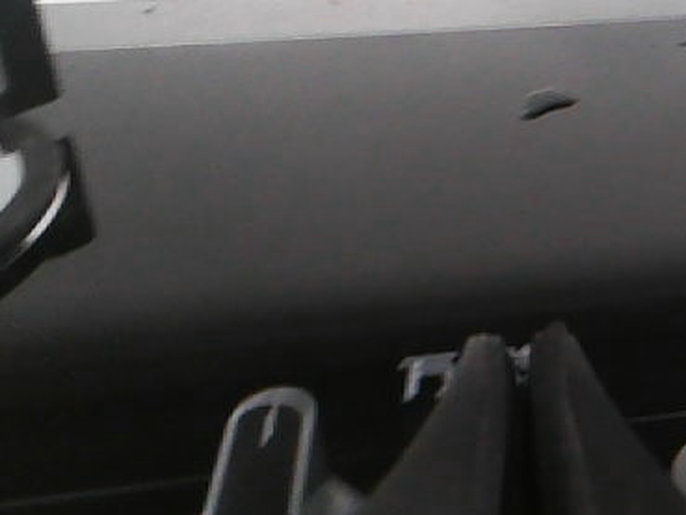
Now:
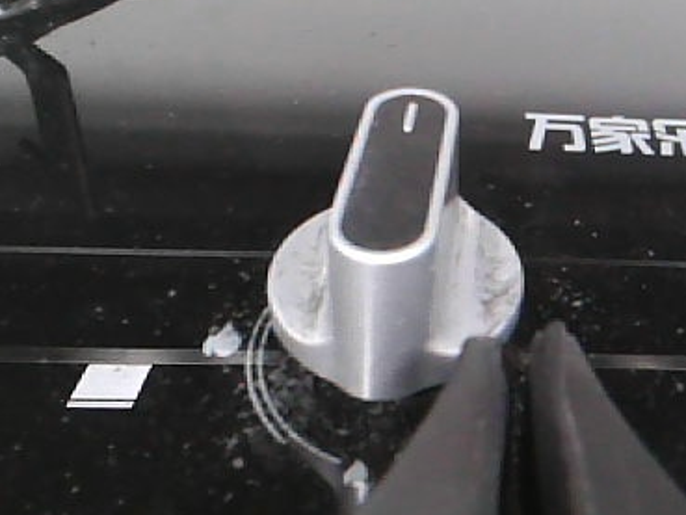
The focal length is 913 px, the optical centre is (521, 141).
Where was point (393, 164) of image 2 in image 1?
[251, 484]
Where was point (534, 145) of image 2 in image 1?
[407, 397]
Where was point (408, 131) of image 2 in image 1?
[263, 446]
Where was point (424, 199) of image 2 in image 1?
[282, 514]
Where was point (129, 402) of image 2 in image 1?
out of view
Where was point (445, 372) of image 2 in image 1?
out of view
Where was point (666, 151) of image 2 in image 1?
hidden
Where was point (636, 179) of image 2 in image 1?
hidden
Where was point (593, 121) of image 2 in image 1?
hidden
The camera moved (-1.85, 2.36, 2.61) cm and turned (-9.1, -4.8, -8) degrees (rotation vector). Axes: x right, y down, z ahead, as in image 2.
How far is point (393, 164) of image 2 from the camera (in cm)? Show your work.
Match in image 1: (251, 484)
Lens distortion: small
Corrected for the turn = (251, 484) rotated by (9.1, 4.8, 8) degrees = (309, 289)
Disparity in y = 289 - 164 = 125 px
Pixels from centre = 289 - 141 = 148 px
Depth = (focal length * move down - pixels from centre * move ahead) / disparity = (913 * 2.36 - 148 * 2.61) / 125 = (2154.68 - 386.28) / 125 = 1768.4 / 125 = 14.1 cm
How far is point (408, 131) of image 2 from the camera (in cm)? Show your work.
Match in image 1: (263, 446)
Lens distortion: small
Corrected for the turn = (263, 446) rotated by (9.1, 4.8, 8) degrees = (324, 257)
Disparity in y = 257 - 131 = 126 px
Pixels from centre = 257 - 141 = 116 px
Depth = (focal length * move down - pixels from centre * move ahead) / disparity = (913 * 2.36 - 116 * 2.61) / 126 = (2154.68 - 302.76) / 126 = 1851.92 / 126 = 14.7 cm
